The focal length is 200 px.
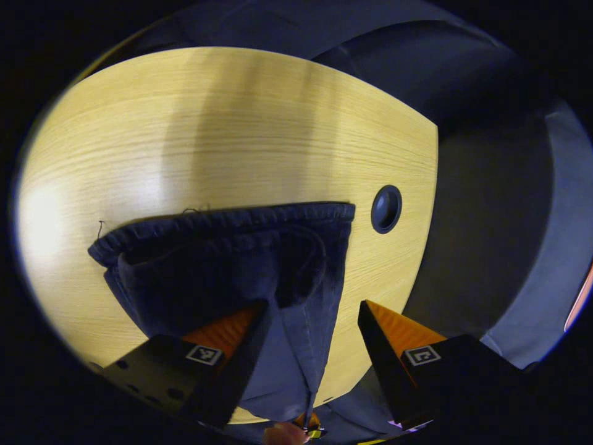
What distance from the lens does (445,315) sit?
227mm

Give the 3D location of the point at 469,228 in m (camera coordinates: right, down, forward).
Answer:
(0.235, 0.009, 0.195)

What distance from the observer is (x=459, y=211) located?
8.30 inches

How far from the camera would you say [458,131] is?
7.51 inches

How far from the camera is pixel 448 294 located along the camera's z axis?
8.91 inches

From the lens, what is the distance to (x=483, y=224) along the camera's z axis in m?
0.17

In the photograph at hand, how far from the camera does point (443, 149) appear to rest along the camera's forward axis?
22.8 centimetres

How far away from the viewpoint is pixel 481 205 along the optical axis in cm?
17.3

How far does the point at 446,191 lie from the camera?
233 mm

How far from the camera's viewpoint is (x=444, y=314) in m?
0.23

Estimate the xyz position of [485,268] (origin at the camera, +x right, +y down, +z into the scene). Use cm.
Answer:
(25.0, 7.0, 16.7)

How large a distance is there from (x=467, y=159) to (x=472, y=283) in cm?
20.4

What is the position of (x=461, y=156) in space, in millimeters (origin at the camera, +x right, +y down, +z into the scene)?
(232, -113, 196)
